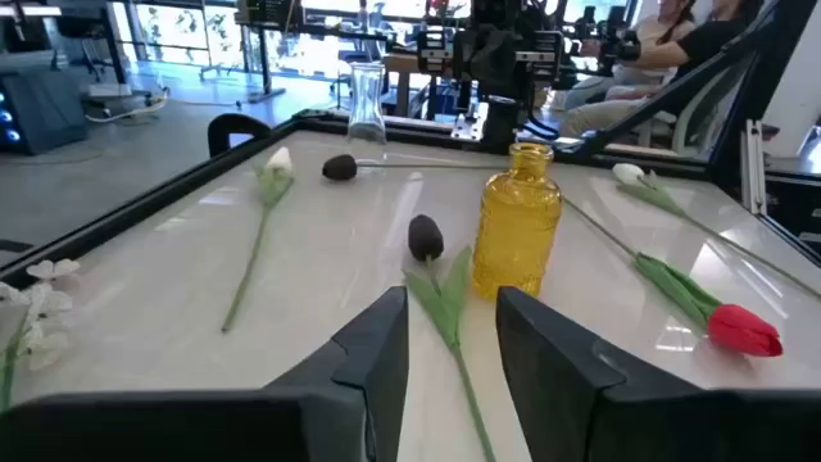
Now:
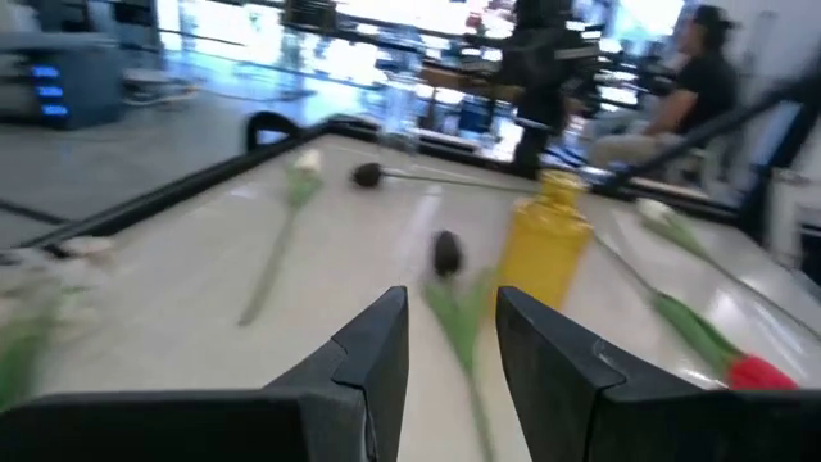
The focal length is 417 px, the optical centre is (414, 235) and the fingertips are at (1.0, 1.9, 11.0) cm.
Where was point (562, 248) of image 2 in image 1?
[538, 219]
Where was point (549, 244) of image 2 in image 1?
[525, 217]
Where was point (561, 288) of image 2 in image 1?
[541, 258]
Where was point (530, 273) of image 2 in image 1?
[509, 248]
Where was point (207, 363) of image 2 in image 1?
[191, 375]
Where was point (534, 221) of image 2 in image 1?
[507, 196]
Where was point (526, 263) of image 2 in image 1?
[504, 238]
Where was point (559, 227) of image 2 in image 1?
[533, 199]
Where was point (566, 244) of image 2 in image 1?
[541, 215]
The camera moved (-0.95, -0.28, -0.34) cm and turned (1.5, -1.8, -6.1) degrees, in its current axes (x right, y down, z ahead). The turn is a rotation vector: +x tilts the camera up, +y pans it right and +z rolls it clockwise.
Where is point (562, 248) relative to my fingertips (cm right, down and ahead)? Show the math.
In image 1: (538, 219)
Lens distortion: small
Without the rotation = (538, 219) rotated by (-1.5, 1.8, 6.1) degrees = (553, 244)
Shift in x = 553 − 562 = -9 px, too small to triangulate
Depth by eye ≈ 32.4 cm
Right of the camera = (x − centre x) × depth / focal length = (562 − 414) × 32.4 / 417 = 11.5 cm
Down from the camera = (y − centre y) × depth / focal length = (248 − 235) × 32.4 / 417 = 1.0 cm
From the fingertips = (right, down, depth) − fingertips = (11.5, 1.0, 32.4) − (1.0, 1.9, 11.0) = (10.5, -0.9, 21.4) cm
Between the fingers? no
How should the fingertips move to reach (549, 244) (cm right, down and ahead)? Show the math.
In image 1: (525, 217)
Lens distortion: small, but there's too little parallax to triangulate reliably
Depth by eye ≈ 32.4 cm
Right of the camera = (x − centre x) × depth / focal length = (549 − 414) × 32.4 / 417 = 10.5 cm
Down from the camera = (y − centre y) × depth / focal length = (244 − 235) × 32.4 / 417 = 0.7 cm
From the fingertips = (right, down, depth) − fingertips = (10.5, 0.7, 32.4) − (1.0, 1.9, 11.0) = (9.5, -1.2, 21.4) cm
Between the fingers? no
